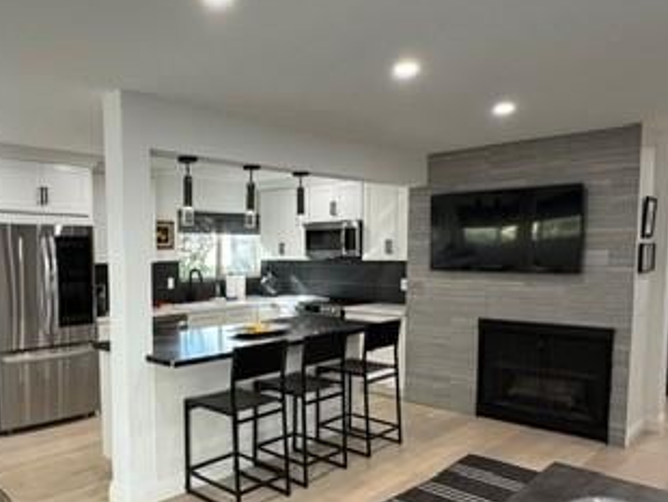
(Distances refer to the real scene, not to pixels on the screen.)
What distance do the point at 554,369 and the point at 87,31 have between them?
448 cm

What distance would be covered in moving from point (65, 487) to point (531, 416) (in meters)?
3.91

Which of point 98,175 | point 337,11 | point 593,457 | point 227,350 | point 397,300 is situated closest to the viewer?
point 337,11

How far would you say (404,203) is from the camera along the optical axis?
248 inches

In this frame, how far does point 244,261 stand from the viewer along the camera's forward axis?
743cm

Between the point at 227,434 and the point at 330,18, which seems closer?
the point at 330,18

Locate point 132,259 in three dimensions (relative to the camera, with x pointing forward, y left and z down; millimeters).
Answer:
(3119, 1175, 52)

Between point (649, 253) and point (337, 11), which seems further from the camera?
point (649, 253)

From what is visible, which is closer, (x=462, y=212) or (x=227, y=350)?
(x=227, y=350)

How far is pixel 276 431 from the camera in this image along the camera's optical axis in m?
4.30

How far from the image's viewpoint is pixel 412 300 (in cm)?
593

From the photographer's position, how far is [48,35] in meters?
2.25

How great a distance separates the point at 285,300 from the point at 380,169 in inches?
97.9

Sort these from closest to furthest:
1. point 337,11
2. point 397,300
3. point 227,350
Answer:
point 337,11
point 227,350
point 397,300

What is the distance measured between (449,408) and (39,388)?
382 centimetres

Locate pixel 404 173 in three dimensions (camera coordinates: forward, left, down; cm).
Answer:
(561, -58, -70)

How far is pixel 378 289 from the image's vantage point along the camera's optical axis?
705 cm

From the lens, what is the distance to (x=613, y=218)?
491 cm

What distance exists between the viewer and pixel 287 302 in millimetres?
7060

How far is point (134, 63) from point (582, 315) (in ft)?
13.1

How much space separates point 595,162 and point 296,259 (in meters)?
3.61

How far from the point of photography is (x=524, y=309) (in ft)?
17.3

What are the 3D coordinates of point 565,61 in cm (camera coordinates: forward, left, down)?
(310, -107, -89)
